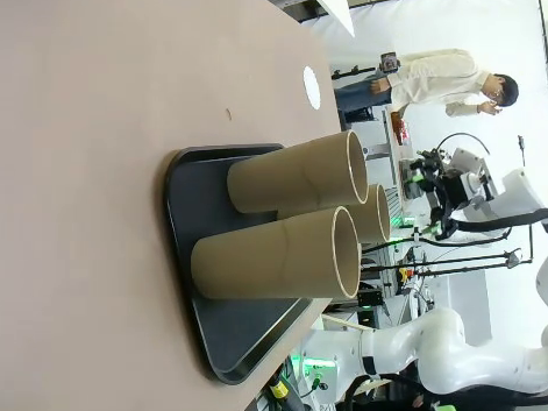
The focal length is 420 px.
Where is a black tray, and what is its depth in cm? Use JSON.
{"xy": [235, 332], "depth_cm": 48.8}
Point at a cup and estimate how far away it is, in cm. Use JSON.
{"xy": [315, 175], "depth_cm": 45.6}
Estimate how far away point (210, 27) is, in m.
0.47
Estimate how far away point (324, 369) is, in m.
0.93
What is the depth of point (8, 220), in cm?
22.1
